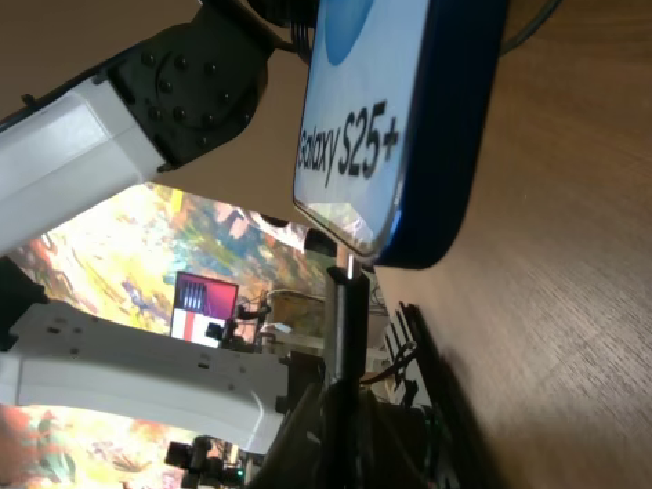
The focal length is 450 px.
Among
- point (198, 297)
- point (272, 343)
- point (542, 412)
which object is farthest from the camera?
point (198, 297)

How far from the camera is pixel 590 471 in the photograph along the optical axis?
0.256m

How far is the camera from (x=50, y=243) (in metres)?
2.722

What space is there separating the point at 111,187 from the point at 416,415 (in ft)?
1.017

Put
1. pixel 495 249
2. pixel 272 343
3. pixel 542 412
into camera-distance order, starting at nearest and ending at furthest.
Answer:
1. pixel 542 412
2. pixel 495 249
3. pixel 272 343

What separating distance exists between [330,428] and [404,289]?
1.824 ft

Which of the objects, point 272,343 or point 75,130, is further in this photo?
point 272,343

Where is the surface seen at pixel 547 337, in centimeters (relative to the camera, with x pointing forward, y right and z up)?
(31.9, 16.2, -6.8)

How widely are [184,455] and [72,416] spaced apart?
2031mm

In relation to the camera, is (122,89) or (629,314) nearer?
(122,89)

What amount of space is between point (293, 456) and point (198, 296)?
8.807 feet

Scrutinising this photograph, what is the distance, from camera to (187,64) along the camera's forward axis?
21.6cm

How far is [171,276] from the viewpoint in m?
2.810

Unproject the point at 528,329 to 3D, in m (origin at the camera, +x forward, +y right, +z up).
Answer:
(0.342, 0.158, -0.066)

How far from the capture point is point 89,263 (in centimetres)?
278.1

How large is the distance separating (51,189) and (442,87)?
0.854 feet

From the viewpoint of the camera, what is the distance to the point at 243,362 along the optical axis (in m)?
0.369

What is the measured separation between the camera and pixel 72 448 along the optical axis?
3117 mm

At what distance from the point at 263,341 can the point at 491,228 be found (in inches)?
78.92

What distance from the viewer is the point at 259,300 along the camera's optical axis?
271.8 cm

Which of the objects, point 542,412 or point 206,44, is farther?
point 542,412

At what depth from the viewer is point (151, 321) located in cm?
289.2

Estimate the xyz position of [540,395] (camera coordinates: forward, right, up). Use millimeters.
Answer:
(312, 154, -108)
